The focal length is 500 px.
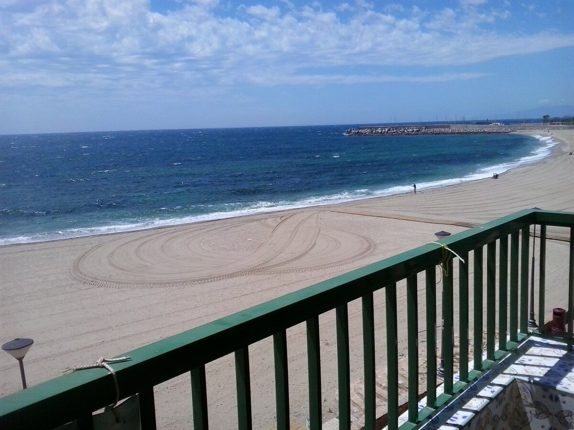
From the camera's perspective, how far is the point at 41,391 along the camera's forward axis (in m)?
1.12

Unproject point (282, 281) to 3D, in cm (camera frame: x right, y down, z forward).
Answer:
(-11, 160, 1221)

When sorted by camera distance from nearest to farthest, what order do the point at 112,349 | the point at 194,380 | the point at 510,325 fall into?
the point at 194,380 → the point at 510,325 → the point at 112,349

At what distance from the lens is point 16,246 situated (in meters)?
19.4

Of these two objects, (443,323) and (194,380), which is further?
(443,323)

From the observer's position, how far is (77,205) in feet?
108

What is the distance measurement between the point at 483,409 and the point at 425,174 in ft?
138

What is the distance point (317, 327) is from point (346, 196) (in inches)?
1171

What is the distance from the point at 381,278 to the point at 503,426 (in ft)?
4.17

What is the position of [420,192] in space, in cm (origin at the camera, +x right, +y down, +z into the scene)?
(759, -127, 2875)

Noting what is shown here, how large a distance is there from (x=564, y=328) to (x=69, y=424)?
12.1 feet

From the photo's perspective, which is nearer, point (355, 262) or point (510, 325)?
point (510, 325)

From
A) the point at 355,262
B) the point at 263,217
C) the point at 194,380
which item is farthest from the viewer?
the point at 263,217

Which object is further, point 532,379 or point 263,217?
point 263,217

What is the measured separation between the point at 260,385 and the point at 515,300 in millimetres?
4015

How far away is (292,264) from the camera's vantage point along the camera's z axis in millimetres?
13719

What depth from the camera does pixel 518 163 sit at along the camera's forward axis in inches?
1700

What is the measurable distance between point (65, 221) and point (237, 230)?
39.9 feet

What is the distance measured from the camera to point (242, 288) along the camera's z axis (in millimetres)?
11719

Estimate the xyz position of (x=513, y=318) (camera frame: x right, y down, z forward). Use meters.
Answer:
(1.44, 0.66, 3.20)

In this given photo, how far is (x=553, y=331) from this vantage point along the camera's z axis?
3561mm

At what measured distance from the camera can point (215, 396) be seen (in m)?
6.20

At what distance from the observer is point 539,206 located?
20281 mm
